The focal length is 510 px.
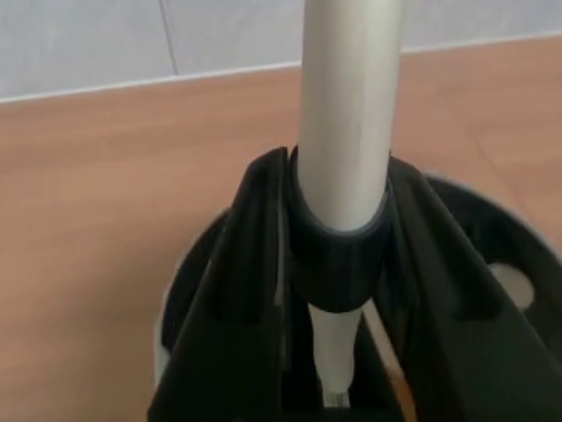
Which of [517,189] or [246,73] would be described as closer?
[517,189]

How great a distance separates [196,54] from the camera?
0.662 metres

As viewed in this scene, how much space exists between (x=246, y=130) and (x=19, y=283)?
279 millimetres

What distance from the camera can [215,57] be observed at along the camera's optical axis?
664 millimetres

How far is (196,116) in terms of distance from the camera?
601mm

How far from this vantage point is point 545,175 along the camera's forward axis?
52.6cm

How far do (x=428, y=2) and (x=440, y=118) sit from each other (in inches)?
7.03

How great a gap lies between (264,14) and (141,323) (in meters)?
0.414

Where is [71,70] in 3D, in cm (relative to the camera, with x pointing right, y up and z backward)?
(-26.9, 18.1, -64.4)

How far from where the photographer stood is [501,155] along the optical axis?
0.550 meters

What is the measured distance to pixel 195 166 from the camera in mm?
535

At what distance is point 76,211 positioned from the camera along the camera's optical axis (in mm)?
488

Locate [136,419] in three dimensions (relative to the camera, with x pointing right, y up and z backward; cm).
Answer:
(-9.8, -14.2, -34.6)

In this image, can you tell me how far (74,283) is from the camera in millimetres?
427

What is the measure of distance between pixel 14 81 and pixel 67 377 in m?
0.431

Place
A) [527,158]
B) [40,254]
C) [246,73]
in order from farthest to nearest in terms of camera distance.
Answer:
1. [246,73]
2. [527,158]
3. [40,254]
